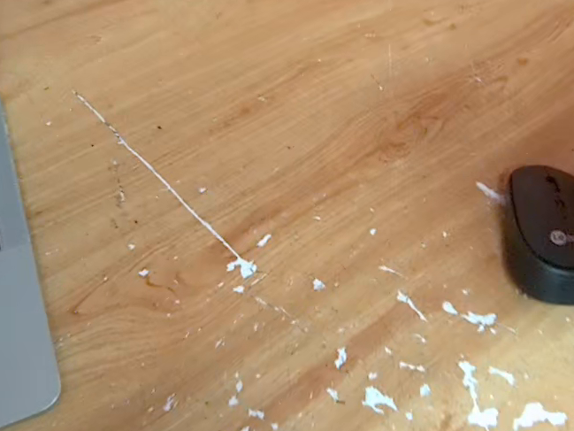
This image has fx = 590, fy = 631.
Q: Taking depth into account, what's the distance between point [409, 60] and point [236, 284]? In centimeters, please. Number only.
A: 22.4
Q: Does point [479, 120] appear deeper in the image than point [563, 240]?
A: Yes
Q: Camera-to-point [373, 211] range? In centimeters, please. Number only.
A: 38.5
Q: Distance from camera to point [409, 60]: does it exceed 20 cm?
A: Yes
